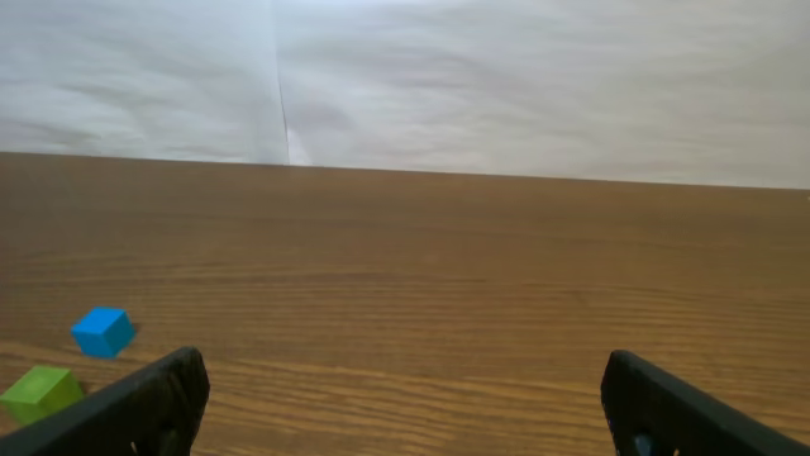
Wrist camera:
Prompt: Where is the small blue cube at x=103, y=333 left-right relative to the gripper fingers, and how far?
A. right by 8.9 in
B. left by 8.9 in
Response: B

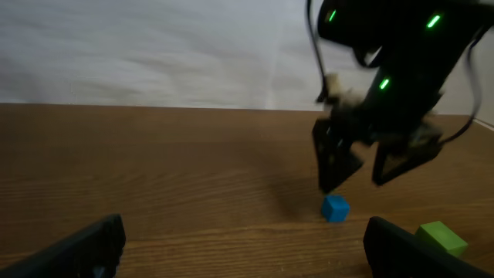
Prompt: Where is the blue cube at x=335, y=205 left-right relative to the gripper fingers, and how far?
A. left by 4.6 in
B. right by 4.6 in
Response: B

